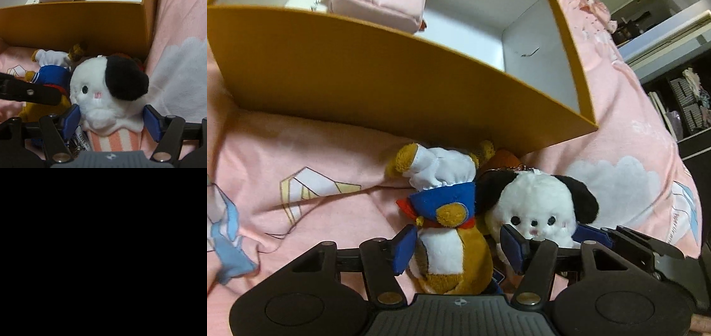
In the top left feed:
is the white dog plush at (x=108, y=94) behind the orange box at (x=78, y=23) depth-wise
A) No
B) Yes
A)
Report the point-to-point distance between the white dog plush at (x=108, y=94) and the orange box at (x=78, y=23).
A) 0.098m
B) 0.171m
C) 0.056m
A)
Which is further off, the spot at pixel (x=183, y=89) or the duck at (x=51, y=73)?
A) the spot at pixel (x=183, y=89)
B) the duck at (x=51, y=73)
B)
How far does the spot at pixel (x=78, y=58) lie from the point of view of this shot?
A) 0.052m
B) 0.215m
C) 0.026m
D) 0.106m
B)
Tell me how far into the scene the spot at pixel (x=176, y=148) sits, measured from the camera.
A) 0.063m
B) 0.097m
A)
From this vantage point, how far off is the spot at pixel (x=42, y=76)?
A) 0.200m
B) 0.135m
A)
I'm trying to tell which is farther from the camera, the spot at pixel (x=157, y=57) or the spot at pixel (x=107, y=15).
A) the spot at pixel (x=107, y=15)
B) the spot at pixel (x=157, y=57)
B)
